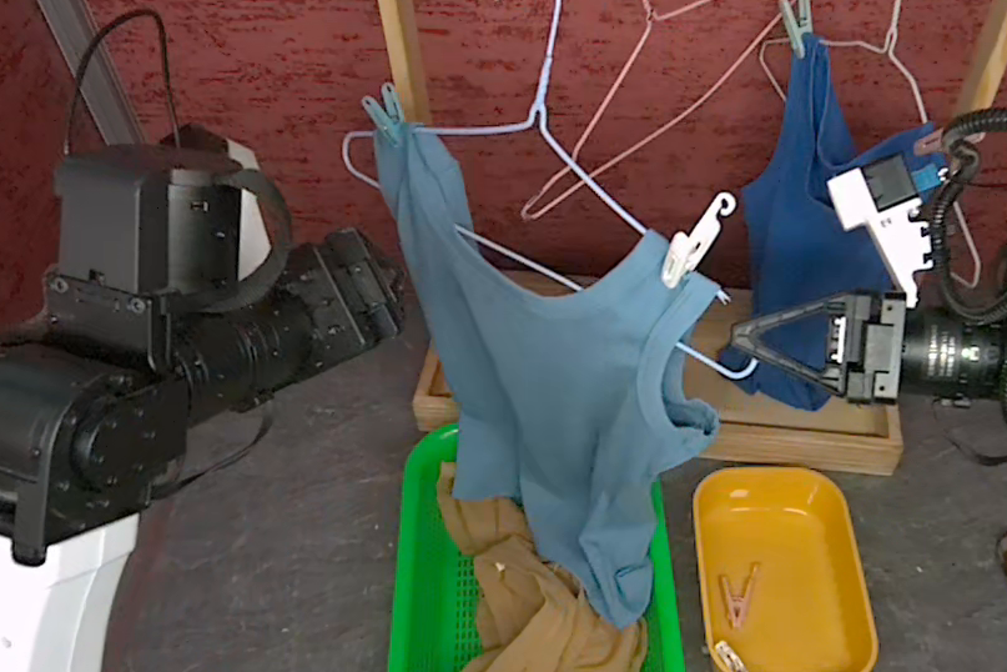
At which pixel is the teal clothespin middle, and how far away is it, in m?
(800, 30), 0.866 m
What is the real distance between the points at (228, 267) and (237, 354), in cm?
4.5
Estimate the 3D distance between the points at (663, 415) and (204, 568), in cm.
58.2
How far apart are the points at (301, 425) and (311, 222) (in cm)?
26.6
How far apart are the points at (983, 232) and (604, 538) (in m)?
0.676
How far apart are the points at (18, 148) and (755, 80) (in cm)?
75.3
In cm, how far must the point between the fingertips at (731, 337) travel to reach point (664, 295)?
5.6
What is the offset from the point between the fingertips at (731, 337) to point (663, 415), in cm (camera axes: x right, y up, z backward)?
-3.6, -5.3, -10.4
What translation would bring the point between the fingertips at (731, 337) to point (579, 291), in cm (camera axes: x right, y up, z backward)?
-9.9, 3.7, -7.2
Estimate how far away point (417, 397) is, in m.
1.064
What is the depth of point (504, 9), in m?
0.940
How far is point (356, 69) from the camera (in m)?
0.996
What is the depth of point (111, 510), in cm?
35.8
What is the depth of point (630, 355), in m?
0.641
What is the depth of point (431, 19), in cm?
94.8
